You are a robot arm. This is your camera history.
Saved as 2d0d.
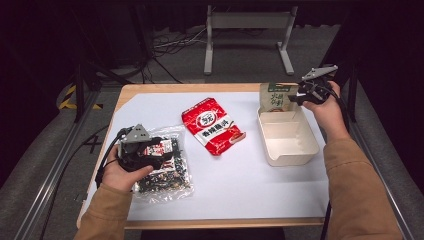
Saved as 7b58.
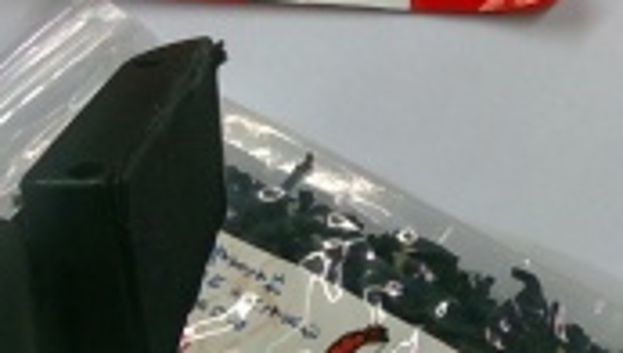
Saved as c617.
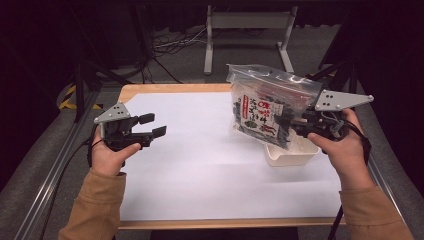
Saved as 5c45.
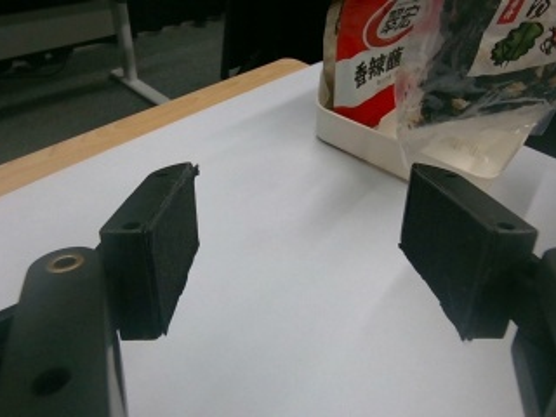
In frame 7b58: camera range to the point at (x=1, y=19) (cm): 29.0
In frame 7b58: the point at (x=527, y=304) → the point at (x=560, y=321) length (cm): 1.0
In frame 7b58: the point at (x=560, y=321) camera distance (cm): 20.7
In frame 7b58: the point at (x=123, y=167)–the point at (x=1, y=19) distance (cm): 23.6
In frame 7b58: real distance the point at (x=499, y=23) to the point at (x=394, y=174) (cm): 7.5
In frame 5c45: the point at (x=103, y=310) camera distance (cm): 6.1
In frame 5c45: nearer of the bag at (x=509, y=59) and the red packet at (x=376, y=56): bag
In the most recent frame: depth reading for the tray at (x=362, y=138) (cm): 44.7
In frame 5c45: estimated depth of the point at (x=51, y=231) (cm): 33.8
